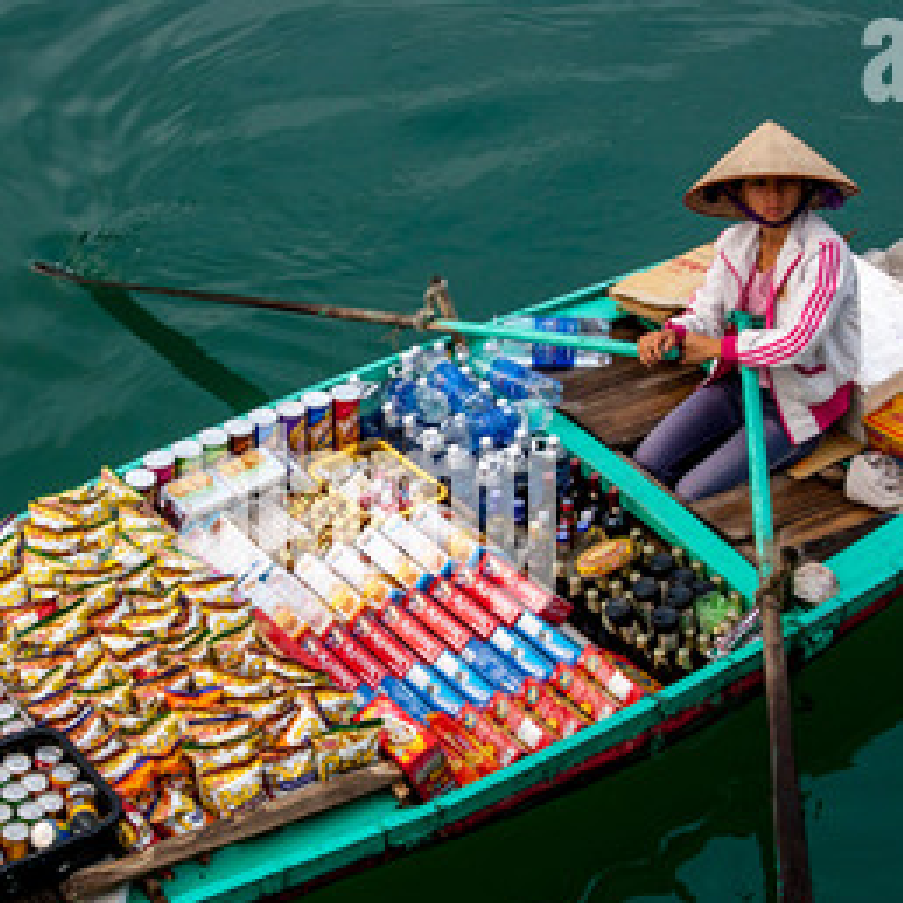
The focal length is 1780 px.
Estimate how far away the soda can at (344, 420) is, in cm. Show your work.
Edge pixels: (345, 383), (347, 447)
Real size: about 31.9 cm
Size in the image = sqrt((347 - 345)^2 + (447 - 383)^2) = 64 px
Depth = focal length * real size / size in the image = 1780 * 31.9 / 64 = 887.2 cm
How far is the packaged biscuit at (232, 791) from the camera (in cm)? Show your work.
Edge pixels: (201, 799), (265, 780)
Real size: about 26.0 cm
Size in the image = sqrt((265 - 201)^2 + (799 - 780)^2) = 67 px
Depth = focal length * real size / size in the image = 1780 * 26.0 / 67 = 690.7 cm
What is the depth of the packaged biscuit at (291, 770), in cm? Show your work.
Edge pixels: (265, 778), (315, 761)
Real size: about 20.9 cm
Size in the image = sqrt((315 - 265)^2 + (778 - 761)^2) = 53 px
Depth = focal length * real size / size in the image = 1780 * 20.9 / 53 = 701.9 cm
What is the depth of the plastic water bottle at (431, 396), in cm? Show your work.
Edge pixels: (426, 375), (439, 426)
Real size: about 26.9 cm
Size in the image = sqrt((439 - 426)^2 + (426 - 375)^2) = 53 px
Depth = focal length * real size / size in the image = 1780 * 26.9 / 53 = 903.4 cm
